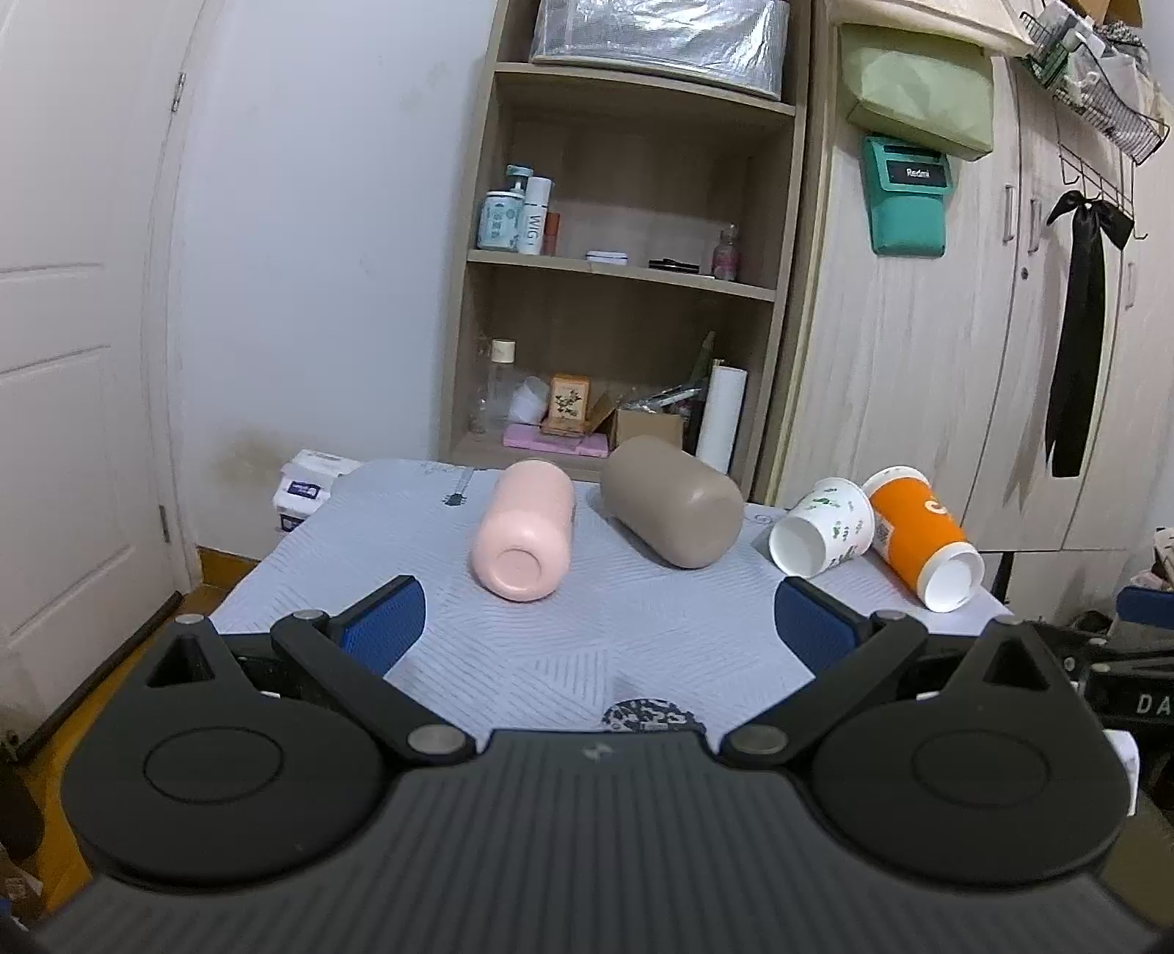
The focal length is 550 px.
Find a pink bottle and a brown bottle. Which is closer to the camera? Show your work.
Pink bottle: pixel (523, 538), depth ≈ 31.5 cm
Brown bottle: pixel (674, 501), depth ≈ 38.4 cm
Comparison: 31.5 < 38.4
Closer to the camera: pink bottle
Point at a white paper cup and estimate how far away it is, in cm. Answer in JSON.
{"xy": [829, 528], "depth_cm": 39.4}
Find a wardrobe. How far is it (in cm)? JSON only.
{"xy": [923, 362], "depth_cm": 73.7}
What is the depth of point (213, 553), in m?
1.286
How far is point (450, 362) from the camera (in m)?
0.803
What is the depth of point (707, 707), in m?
0.258
